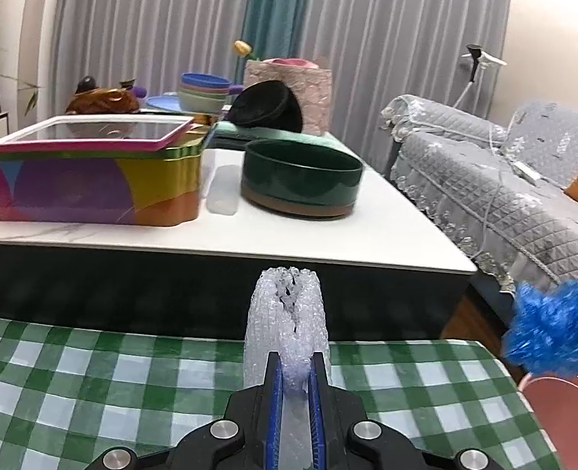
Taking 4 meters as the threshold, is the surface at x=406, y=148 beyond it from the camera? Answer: no
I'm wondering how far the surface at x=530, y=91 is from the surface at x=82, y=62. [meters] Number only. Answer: 2.75
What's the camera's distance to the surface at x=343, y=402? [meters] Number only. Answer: 0.08
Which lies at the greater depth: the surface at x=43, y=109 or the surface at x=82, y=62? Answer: surface at x=82, y=62
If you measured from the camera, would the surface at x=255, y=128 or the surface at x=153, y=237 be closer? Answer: surface at x=153, y=237
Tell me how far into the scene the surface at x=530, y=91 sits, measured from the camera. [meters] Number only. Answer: 1.64
